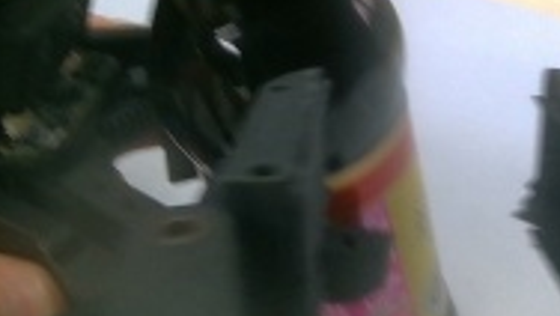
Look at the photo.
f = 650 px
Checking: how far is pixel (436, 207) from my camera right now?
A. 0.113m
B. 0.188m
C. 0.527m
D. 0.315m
D
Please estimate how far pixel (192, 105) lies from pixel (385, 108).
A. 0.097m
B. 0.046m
B
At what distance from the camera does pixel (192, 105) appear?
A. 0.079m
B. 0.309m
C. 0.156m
C
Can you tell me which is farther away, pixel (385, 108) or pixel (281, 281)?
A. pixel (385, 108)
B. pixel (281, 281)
A
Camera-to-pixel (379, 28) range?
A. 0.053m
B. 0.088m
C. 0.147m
C
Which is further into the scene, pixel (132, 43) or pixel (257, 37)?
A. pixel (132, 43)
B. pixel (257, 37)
A
